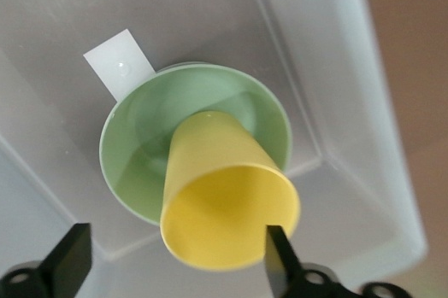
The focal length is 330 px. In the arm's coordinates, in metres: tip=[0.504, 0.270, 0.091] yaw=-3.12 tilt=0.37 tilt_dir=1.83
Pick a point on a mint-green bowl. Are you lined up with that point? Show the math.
Mint-green bowl: pixel (138, 148)
Where the gripper would land: (175, 158)
Gap right in the picture ≈ -0.027 m
Gap up in the picture ≈ -0.007 m, ignoring height (the point only appears above the landing spot because of the viewpoint)
Picture right, in the arm's axes = (cos(yaw), sin(yaw)) = (cos(-3.12), sin(-3.12)) = (-1.000, -0.022)
Picture up, in the arm's axes = (-sin(yaw), cos(yaw)) = (0.022, -1.000)
Move = gap right * picture right + gap up * picture up = -0.027 * (-1.000, -0.022) + (-0.007) * (0.022, -1.000) = (0.027, 0.008) m
New position = tip + move = (0.504, 0.270) + (0.027, 0.008) = (0.531, 0.278) m
Length of the move = sqrt(0.027^2 + 0.008^2) = 0.028 m
Lined up (within 0.02 m)? 0.028 >= 0.02, so no
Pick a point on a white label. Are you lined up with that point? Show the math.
White label: pixel (121, 67)
Where the gripper would land: (175, 158)
Gap right in the picture ≈ -0.033 m
Gap up in the picture ≈ 0.056 m
Picture right, in the arm's axes = (cos(yaw), sin(yaw)) = (cos(-3.12), sin(-3.12)) = (-1.000, -0.022)
Picture up, in the arm's axes = (-sin(yaw), cos(yaw)) = (0.022, -1.000)
Move = gap right * picture right + gap up * picture up = -0.033 * (-1.000, -0.022) + 0.056 * (0.022, -1.000) = (0.034, -0.055) m
New position = tip + move = (0.504, 0.270) + (0.034, -0.055) = (0.538, 0.215) m
Length of the move = sqrt(0.034^2 + (-0.055)^2) = 0.065 m
Lined up (within 0.02 m)? 0.065 >= 0.02, so no
